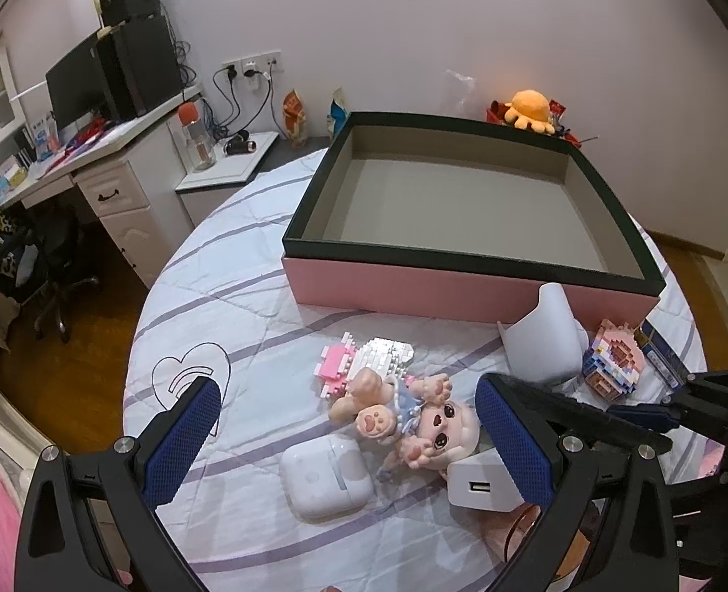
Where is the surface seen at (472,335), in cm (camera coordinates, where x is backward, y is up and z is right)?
(-19.9, -2.7, 7.4)

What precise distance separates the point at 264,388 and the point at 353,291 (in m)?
0.084

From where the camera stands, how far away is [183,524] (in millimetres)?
119

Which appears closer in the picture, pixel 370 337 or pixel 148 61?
pixel 370 337

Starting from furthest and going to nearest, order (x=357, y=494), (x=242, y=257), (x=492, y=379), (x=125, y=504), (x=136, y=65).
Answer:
(x=136, y=65) > (x=242, y=257) > (x=357, y=494) > (x=492, y=379) > (x=125, y=504)

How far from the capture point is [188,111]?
29.89 inches

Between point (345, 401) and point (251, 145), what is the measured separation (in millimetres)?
1084

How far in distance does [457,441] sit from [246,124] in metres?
1.332

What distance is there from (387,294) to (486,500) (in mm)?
135

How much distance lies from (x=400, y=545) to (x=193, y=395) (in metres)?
0.127

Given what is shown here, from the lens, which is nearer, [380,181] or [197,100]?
[380,181]

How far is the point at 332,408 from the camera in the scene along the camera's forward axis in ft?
0.496

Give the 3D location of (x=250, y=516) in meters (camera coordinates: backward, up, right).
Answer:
(-0.128, -0.121, -0.060)

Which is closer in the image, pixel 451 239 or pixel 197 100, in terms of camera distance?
pixel 451 239

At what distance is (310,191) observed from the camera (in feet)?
0.704

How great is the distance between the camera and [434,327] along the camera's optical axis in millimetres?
205

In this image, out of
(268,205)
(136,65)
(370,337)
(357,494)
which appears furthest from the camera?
(136,65)

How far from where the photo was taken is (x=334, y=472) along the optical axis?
0.436 feet

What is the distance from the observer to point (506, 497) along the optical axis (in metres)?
0.099

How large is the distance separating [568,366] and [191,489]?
0.229 m

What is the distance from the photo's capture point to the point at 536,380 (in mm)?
166

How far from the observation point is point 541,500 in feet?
0.182

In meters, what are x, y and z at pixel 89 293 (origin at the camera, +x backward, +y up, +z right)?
(-1.193, 0.006, -1.504)
